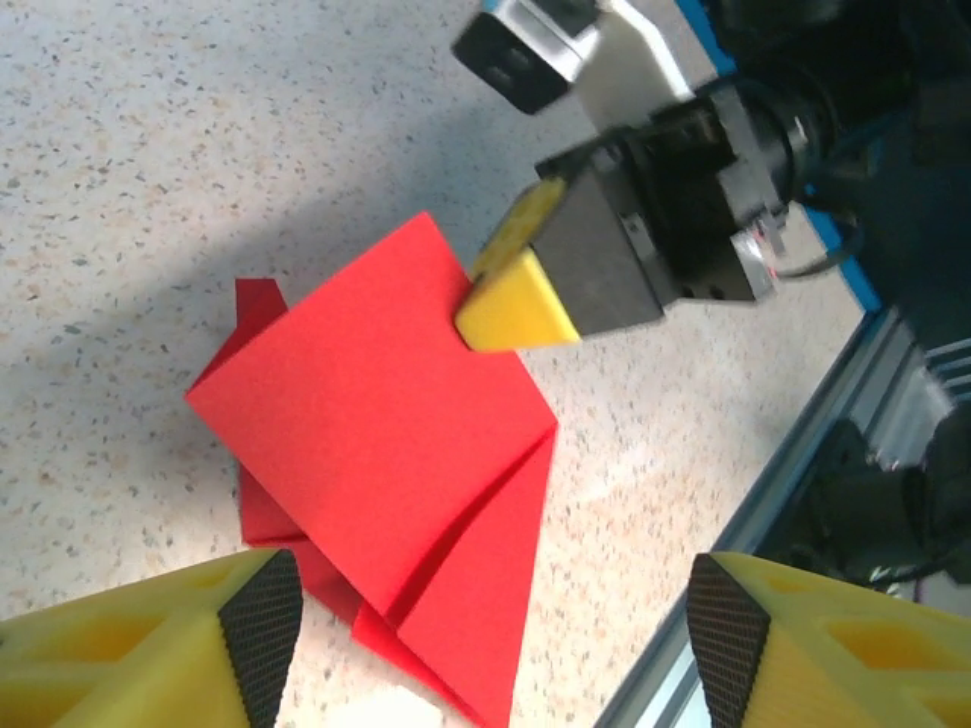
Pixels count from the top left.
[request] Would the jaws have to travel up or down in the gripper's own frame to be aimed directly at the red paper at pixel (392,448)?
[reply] down
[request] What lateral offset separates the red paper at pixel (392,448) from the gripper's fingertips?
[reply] left 3.3 cm
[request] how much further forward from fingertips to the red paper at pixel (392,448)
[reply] around 9.1 cm
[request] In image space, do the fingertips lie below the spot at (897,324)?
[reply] yes
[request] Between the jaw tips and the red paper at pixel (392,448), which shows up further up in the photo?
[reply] the red paper at pixel (392,448)
